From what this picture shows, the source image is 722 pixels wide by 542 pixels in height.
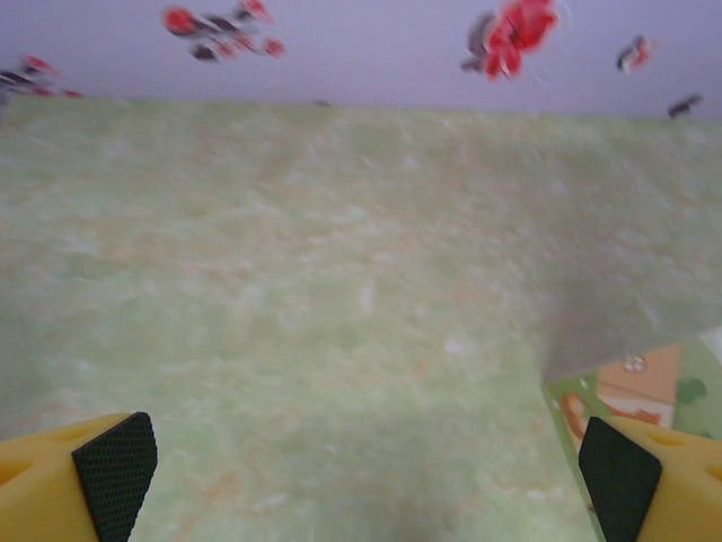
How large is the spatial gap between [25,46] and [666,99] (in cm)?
75.4

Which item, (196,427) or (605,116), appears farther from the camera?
(605,116)

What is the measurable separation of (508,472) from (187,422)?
29.2cm

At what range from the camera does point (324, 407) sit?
406 millimetres

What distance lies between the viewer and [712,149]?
23.47 inches

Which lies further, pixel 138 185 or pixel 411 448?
pixel 138 185

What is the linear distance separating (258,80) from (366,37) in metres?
0.132

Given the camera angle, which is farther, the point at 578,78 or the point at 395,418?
the point at 578,78

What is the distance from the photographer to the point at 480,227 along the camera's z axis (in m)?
0.503

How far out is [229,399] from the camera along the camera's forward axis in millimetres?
399

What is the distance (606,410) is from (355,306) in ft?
0.773

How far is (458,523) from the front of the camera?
1.252ft

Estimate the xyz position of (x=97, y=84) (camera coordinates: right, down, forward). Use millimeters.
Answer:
(-296, -209, 493)

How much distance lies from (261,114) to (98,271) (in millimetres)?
251

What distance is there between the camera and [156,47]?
1.498ft

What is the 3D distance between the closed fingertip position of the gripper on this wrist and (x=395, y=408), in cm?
33.5

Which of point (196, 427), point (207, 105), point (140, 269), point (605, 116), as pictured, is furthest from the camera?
point (605, 116)

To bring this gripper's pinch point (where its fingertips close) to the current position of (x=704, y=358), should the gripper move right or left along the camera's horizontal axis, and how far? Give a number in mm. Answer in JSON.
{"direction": "right", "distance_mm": 206}

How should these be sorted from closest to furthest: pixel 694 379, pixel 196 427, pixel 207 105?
pixel 694 379
pixel 196 427
pixel 207 105

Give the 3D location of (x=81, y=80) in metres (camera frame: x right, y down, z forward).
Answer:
(-0.310, -0.210, 0.487)

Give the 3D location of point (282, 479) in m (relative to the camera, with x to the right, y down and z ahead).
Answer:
(-0.067, 0.179, 0.378)

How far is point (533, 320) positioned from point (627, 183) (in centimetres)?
24.2

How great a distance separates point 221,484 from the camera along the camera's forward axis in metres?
0.371

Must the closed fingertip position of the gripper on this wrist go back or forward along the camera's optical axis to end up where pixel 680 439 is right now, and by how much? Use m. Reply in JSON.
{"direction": "back", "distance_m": 0.019}

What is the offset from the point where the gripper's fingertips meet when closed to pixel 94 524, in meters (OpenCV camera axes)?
(-0.047, 0.014, -0.020)

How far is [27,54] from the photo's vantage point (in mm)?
453

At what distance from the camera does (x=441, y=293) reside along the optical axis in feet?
1.525
